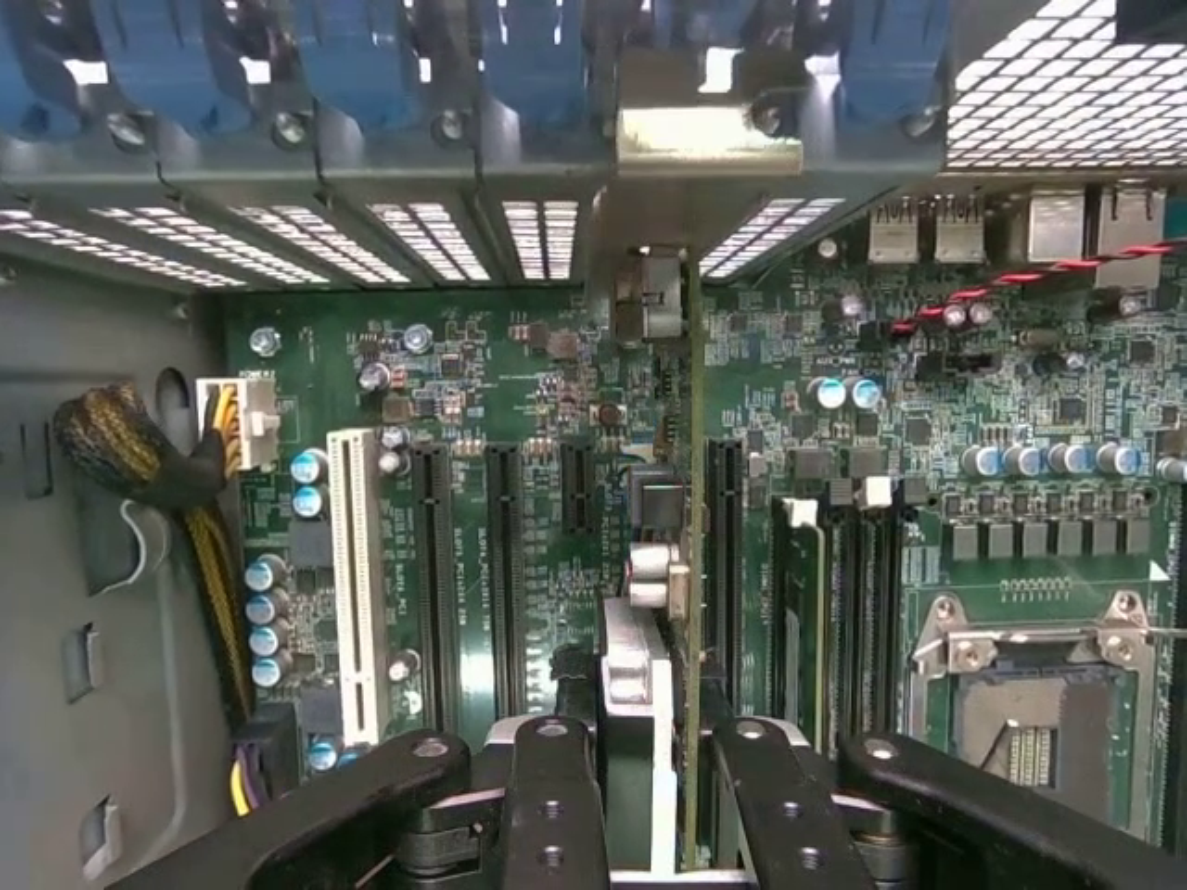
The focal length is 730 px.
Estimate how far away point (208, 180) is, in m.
0.094
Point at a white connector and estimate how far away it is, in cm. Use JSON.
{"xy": [353, 449], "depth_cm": 19.1}
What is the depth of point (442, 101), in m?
0.092
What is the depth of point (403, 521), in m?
0.207
